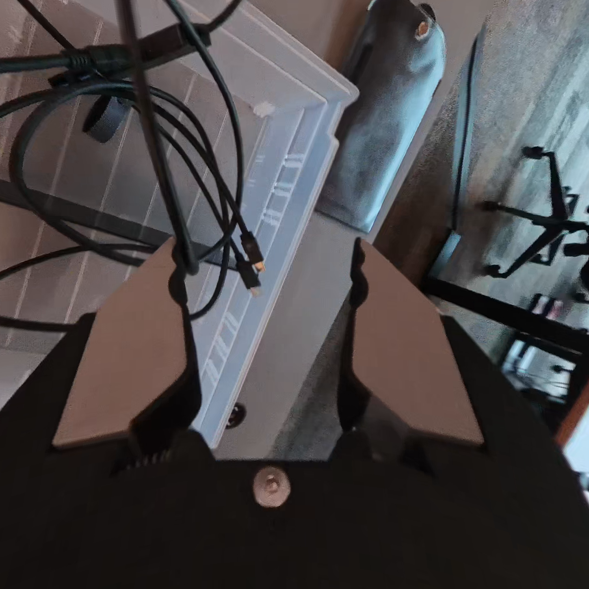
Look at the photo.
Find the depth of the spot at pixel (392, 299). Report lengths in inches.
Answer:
It's 3.9 inches away.
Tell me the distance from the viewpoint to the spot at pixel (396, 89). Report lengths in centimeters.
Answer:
Approximately 31.3 centimeters.
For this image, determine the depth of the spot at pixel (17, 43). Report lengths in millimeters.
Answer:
I'd estimate 182 millimeters.
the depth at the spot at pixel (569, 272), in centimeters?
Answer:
222.4 centimeters, roughly.
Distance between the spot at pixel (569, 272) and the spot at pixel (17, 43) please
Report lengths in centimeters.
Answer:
My estimate is 283.2 centimeters.
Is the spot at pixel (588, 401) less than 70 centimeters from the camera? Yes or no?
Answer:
no
